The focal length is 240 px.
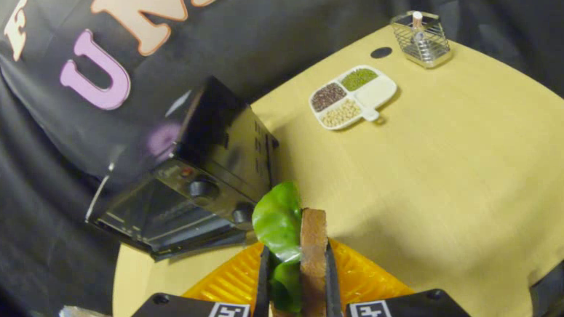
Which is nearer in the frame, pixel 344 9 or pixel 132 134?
pixel 344 9

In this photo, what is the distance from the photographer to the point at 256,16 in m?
0.520

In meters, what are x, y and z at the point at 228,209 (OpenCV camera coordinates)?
(-0.069, 0.076, 0.296)

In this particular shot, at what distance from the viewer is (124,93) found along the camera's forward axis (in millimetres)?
650

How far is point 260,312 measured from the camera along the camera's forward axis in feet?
0.235

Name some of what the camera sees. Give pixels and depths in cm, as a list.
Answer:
- sandwich (304,261): 11.4 cm
- bench (469,182): 20.9 cm

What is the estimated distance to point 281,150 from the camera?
44.9cm

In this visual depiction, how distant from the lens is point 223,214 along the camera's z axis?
0.992 feet

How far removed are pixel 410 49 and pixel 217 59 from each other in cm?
50.5

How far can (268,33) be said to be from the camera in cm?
56.2

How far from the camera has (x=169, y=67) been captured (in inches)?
23.97

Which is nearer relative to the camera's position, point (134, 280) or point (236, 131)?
point (236, 131)

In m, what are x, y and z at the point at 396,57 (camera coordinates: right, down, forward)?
(0.245, -0.248, 0.428)

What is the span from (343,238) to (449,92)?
0.967 feet

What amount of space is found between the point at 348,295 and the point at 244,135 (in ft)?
0.992

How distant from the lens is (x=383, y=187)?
279mm

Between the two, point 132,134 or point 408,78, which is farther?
point 132,134

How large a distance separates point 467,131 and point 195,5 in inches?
26.81
